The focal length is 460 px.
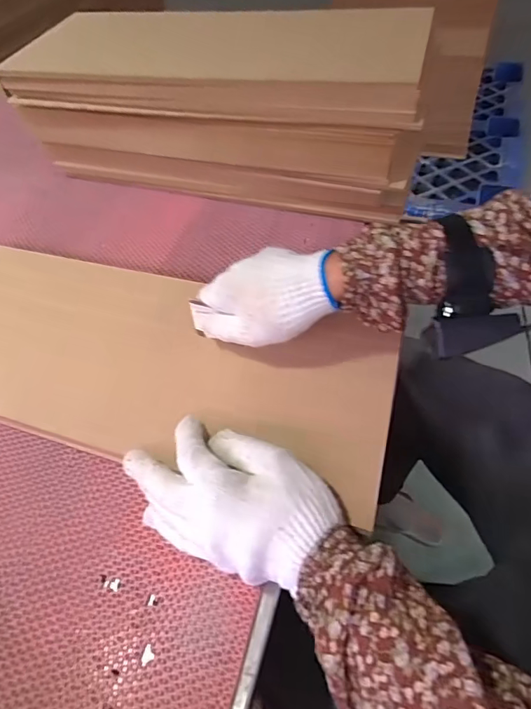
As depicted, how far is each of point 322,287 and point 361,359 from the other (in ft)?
0.318

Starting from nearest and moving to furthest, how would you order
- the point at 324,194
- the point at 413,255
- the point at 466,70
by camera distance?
the point at 413,255 < the point at 324,194 < the point at 466,70

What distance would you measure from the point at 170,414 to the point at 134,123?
0.375 metres

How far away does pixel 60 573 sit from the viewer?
1.260 ft

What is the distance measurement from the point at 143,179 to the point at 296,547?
1.732 feet

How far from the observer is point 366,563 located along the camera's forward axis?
31.3 centimetres

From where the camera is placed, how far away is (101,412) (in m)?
0.428

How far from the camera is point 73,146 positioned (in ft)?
2.005

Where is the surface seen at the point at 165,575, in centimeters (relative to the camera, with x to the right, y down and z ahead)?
(-7.7, 16.3, 37.8)

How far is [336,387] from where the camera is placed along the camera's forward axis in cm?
42.2

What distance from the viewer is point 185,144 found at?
1.816ft

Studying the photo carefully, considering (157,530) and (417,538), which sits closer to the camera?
(157,530)

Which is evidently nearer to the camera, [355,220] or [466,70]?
[355,220]

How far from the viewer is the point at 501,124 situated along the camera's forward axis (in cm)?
151.4

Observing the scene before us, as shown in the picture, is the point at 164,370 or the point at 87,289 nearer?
the point at 164,370

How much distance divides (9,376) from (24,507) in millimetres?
124

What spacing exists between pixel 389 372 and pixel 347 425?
6.3cm

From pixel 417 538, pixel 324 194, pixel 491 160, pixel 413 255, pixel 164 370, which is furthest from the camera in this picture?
pixel 491 160

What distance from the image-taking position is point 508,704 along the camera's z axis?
0.942 feet

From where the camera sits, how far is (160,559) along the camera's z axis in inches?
15.13

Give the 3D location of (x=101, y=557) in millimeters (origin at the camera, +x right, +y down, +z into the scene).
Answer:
(-132, 156, 389)

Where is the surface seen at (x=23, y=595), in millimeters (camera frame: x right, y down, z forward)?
(-187, 180, 377)

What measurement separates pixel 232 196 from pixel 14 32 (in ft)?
3.218
